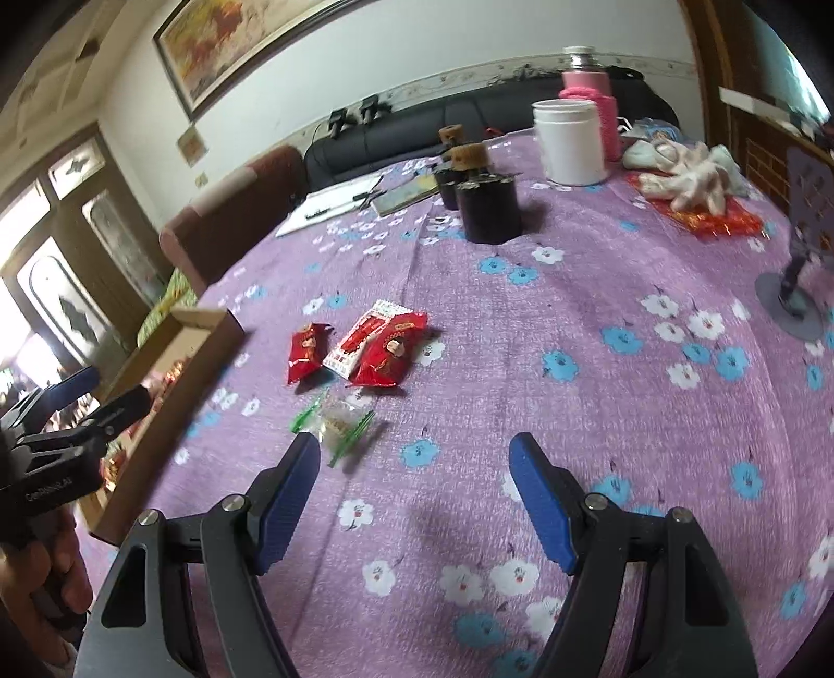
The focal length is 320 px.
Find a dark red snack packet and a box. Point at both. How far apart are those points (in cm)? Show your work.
Dark red snack packet: pixel (386, 359), depth ≈ 20.2 cm
Box: pixel (207, 351), depth ≈ 28.6 cm
Gap across the image ≈ 20.0 cm
Depth gap = 28.6 − 20.2 = 8.4 cm
Total distance = √(gap across the image² + depth gap²) = √(20.0² + 8.4²) = 21.7 cm
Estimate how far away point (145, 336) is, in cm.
177.4
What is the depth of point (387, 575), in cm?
12.5
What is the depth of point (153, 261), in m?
2.368
